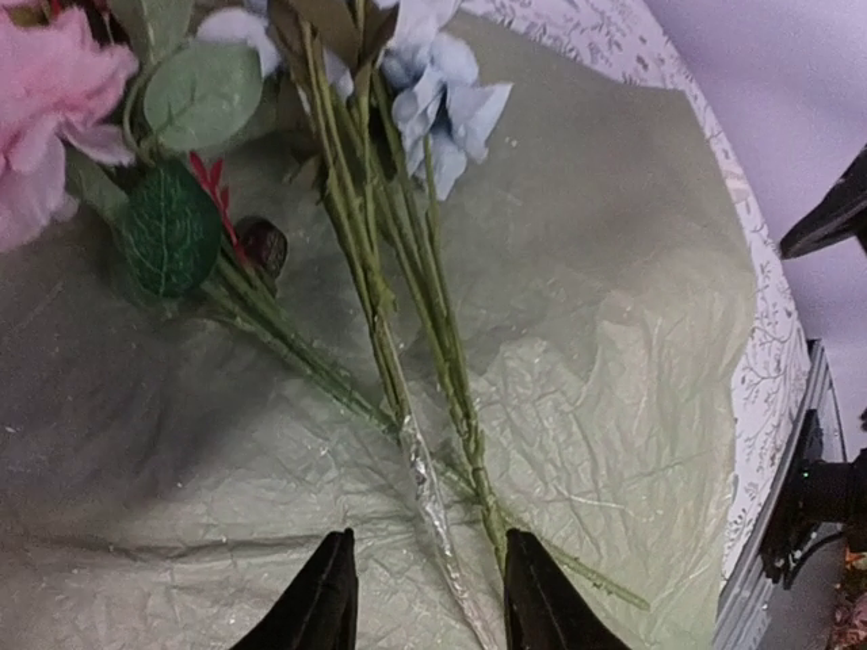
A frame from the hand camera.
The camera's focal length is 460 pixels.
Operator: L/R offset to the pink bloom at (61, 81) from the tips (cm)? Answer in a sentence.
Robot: The sideways correction needed to align the end effector with the pink bloom at (61, 81) is 9.4cm left.
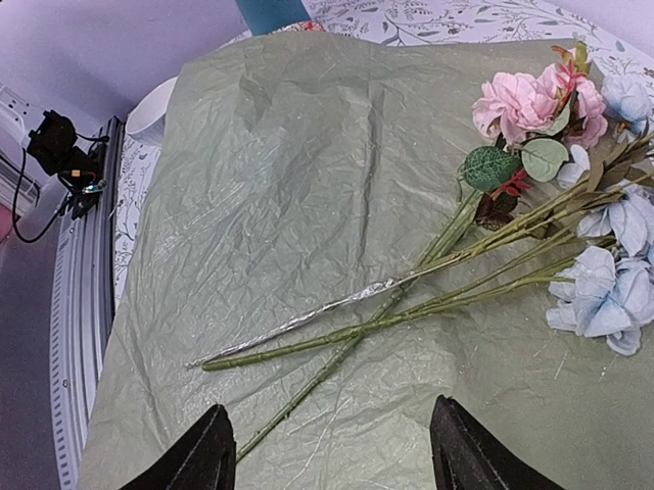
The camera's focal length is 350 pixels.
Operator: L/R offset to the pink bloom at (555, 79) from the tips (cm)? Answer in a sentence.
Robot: The sideways correction needed to align the end effector with the pink bloom at (555, 79) is 17.7cm right.
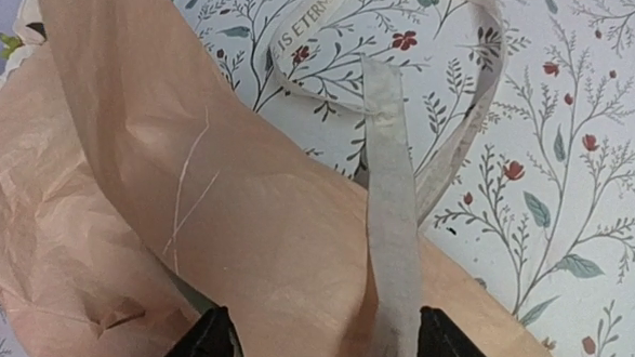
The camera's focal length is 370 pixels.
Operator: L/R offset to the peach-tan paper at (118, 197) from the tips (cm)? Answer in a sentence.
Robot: The sideways correction needed to align the end effector with the peach-tan paper at (118, 197) is 10.6cm left.
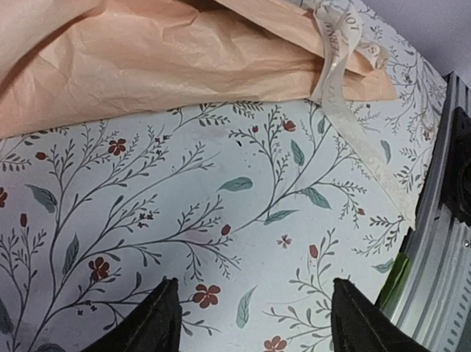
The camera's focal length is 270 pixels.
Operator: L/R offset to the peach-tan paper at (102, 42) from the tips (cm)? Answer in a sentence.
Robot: The sideways correction needed to align the end effector with the peach-tan paper at (102, 42) is 10.5cm left.
